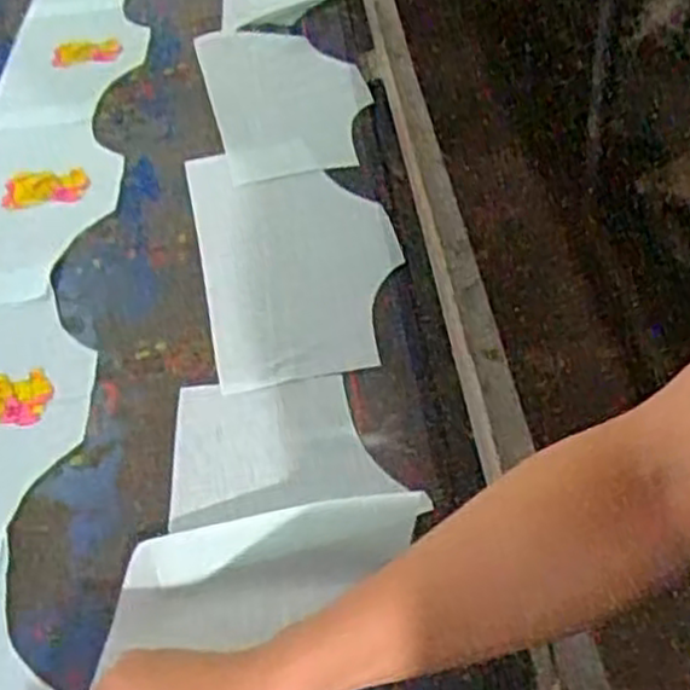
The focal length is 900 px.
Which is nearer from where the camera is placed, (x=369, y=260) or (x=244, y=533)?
(x=244, y=533)

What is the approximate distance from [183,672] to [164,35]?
2.961ft

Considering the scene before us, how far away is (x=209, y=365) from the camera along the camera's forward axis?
718mm

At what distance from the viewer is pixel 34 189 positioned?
91.3cm

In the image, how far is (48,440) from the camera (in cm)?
67.5

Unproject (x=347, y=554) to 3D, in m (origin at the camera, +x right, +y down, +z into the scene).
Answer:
(0.002, 0.136, 0.583)

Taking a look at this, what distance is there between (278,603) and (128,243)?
391 mm

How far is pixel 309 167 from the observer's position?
91.1cm

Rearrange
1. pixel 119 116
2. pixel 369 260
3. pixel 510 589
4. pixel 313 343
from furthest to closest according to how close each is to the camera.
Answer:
pixel 119 116, pixel 369 260, pixel 313 343, pixel 510 589

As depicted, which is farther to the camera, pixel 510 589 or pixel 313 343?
pixel 313 343

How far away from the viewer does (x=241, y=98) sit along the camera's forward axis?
3.332 ft

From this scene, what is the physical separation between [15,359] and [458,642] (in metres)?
0.46

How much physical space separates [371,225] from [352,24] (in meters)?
0.52

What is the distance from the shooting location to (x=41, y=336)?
0.77m

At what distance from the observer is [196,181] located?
898 millimetres

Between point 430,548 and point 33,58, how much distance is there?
0.84m

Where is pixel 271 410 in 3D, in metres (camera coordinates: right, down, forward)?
(-0.056, 0.050, 0.686)

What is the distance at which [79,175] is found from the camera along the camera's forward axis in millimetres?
920

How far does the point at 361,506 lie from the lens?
1.926 feet

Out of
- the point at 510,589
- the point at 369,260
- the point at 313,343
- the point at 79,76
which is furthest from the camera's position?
the point at 79,76

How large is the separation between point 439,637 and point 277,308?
378 mm

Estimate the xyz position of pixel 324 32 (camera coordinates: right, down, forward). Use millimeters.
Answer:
(-27, -416, 1208)

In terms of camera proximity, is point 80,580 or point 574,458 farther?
point 80,580
